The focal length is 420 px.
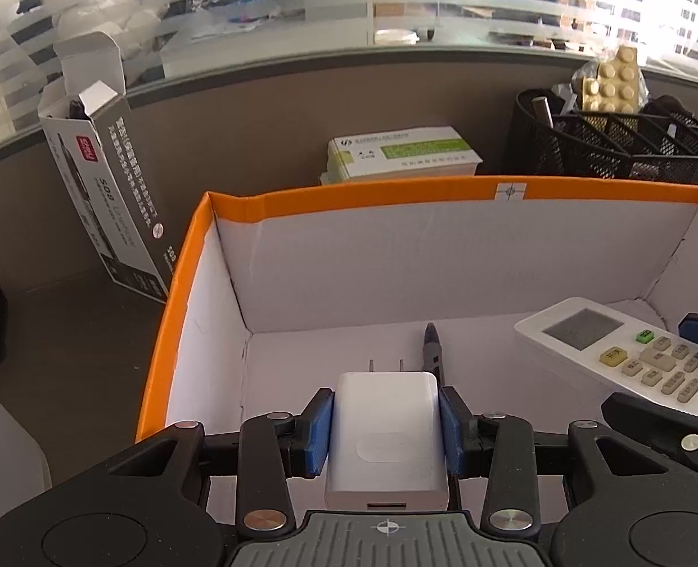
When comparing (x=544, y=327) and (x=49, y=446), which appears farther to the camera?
(x=49, y=446)

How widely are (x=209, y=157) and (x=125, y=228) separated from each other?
80 mm

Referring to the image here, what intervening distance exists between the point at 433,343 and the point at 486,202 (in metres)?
0.09

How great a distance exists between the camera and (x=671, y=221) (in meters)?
0.20

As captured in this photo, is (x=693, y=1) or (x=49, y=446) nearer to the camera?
(x=49, y=446)

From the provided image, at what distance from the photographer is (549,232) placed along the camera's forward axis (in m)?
0.20

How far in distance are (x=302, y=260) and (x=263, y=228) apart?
27 mm

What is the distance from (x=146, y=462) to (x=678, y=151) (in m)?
0.40

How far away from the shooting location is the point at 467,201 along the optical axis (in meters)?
0.19

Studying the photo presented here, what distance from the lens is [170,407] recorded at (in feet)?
0.41

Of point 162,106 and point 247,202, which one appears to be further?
point 162,106

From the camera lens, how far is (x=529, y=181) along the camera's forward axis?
0.18 meters

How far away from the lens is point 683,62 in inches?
10.83

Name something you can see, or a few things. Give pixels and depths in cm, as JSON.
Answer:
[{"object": "orange-rimmed white cardboard box", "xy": [366, 192], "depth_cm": 18.0}, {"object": "white plug-in charger", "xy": [386, 442], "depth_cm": 11.8}]

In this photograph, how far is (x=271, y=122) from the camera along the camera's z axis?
0.870 feet

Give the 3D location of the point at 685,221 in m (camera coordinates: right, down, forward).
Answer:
(0.207, -0.041, 0.197)

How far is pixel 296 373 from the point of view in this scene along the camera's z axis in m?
0.23

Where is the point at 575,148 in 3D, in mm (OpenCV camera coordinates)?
(137, -85, 221)
